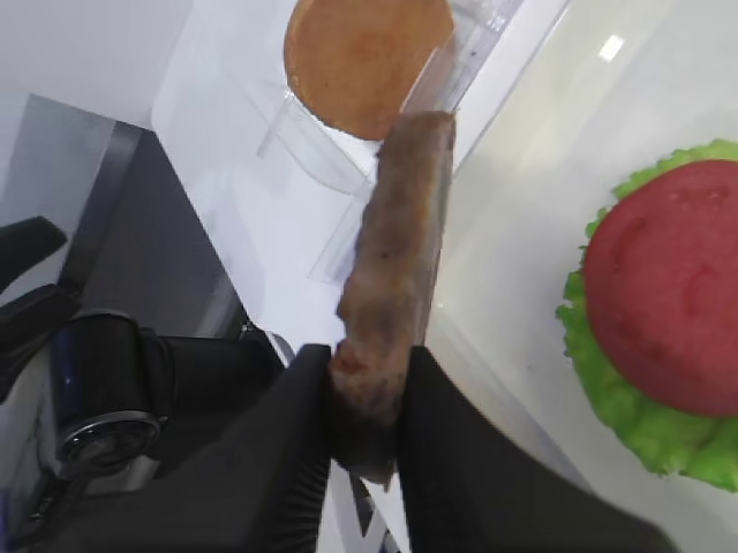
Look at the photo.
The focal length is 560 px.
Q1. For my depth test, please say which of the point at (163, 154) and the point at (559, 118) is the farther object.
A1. The point at (163, 154)

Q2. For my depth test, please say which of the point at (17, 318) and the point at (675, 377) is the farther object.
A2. The point at (17, 318)

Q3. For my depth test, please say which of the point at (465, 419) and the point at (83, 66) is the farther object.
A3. The point at (83, 66)

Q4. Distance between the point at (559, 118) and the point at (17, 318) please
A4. 27.8 centimetres

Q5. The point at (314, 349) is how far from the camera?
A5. 11.5 centimetres

